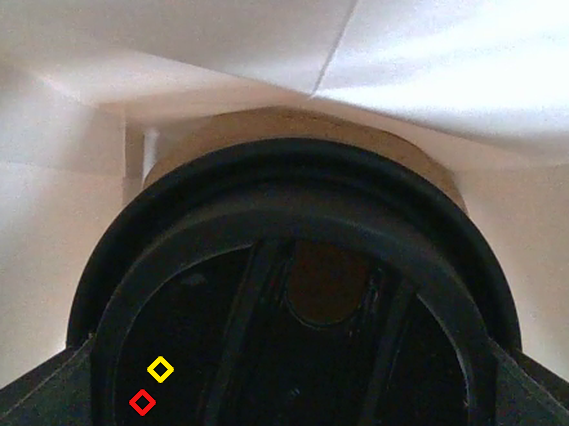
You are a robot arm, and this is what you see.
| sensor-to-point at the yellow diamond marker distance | 8.7 cm |
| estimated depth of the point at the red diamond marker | 8.8 cm |
